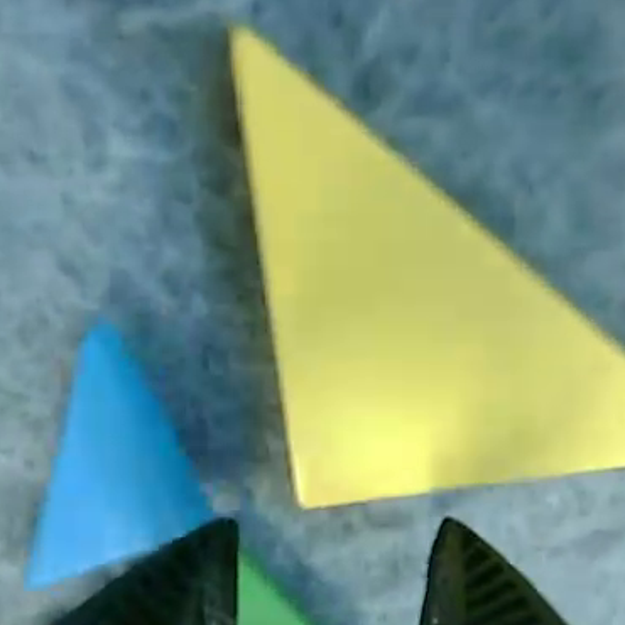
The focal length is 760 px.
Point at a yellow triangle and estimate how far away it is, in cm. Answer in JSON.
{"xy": [438, 369], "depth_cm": 11.1}
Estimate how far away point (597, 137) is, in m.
0.110
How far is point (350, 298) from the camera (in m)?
0.106
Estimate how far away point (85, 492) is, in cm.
12.0
